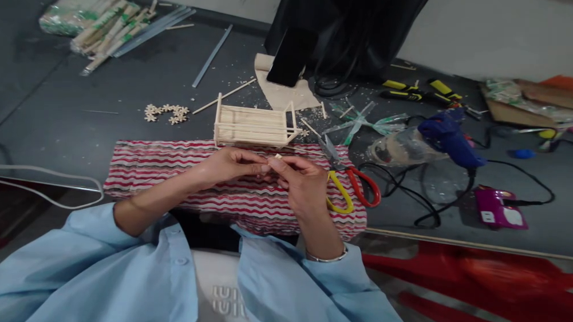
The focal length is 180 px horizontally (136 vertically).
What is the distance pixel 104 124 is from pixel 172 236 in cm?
28.5

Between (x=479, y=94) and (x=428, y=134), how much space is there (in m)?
0.549

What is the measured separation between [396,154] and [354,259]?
248 mm

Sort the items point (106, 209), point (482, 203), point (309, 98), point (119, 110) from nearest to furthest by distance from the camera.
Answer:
point (106, 209)
point (119, 110)
point (309, 98)
point (482, 203)

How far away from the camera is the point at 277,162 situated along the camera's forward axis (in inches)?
10.88

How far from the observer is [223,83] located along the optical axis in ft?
1.255

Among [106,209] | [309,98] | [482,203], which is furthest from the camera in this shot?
[482,203]

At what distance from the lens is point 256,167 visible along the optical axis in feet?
0.892

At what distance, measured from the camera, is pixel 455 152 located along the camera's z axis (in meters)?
0.338

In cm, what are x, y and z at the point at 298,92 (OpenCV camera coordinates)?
(2.1, -21.4, 44.3)

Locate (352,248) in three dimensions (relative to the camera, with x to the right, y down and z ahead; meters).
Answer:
(0.099, 0.188, 0.333)

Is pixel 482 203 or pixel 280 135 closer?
pixel 280 135

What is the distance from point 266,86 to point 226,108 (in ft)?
0.503

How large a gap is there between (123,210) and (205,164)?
0.457ft

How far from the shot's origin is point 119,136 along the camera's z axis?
0.261 metres

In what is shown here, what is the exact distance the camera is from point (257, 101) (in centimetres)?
39.6

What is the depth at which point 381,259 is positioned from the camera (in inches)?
33.48

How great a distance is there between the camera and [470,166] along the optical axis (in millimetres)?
338

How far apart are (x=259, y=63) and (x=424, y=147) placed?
0.392m

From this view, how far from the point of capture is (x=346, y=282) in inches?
11.78

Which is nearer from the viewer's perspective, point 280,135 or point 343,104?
point 280,135

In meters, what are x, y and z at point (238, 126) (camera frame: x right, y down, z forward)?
(-0.089, -0.082, 0.314)

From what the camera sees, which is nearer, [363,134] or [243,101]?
[243,101]
